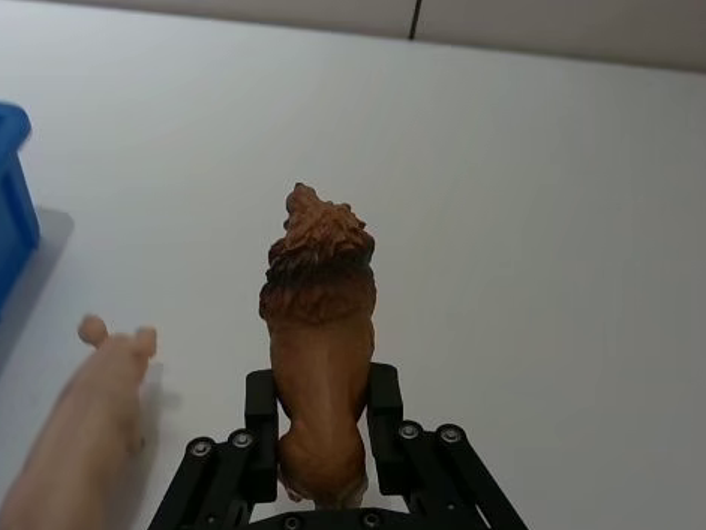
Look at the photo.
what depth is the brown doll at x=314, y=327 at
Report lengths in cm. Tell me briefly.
Around 15.9cm.
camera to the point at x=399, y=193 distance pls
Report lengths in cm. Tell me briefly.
Maybe 36.0cm.
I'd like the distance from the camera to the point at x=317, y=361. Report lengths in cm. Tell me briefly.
That's 15.8cm.
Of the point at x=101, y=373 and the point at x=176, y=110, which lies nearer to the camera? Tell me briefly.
The nearer one is the point at x=101, y=373.
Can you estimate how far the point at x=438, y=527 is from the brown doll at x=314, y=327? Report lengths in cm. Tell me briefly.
Around 6.2cm, point to point.
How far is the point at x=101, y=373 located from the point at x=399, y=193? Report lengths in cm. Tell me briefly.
The distance is about 21.0cm.
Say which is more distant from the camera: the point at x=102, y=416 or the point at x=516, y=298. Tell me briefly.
The farther one is the point at x=516, y=298.
